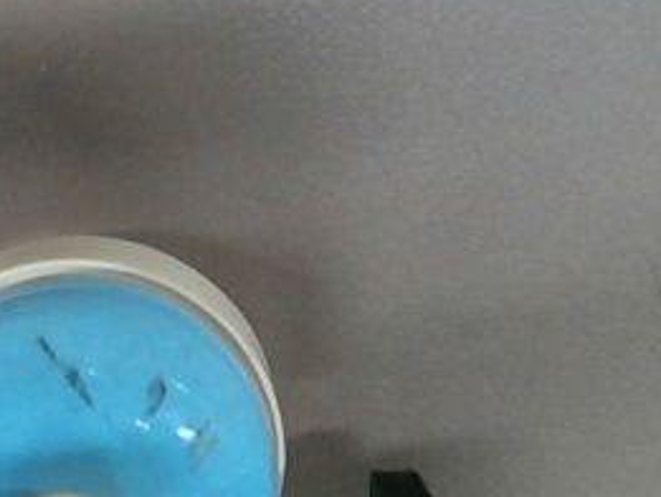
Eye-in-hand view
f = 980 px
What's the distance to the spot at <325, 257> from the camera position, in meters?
I'd estimate 0.16m.
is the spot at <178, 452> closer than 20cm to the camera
Yes
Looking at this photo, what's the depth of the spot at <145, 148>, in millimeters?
About 152mm.
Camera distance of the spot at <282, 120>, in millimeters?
Estimated at 154mm.
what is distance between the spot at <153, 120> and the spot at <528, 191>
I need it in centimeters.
Straight line: 6cm.
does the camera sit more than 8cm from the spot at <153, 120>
Yes
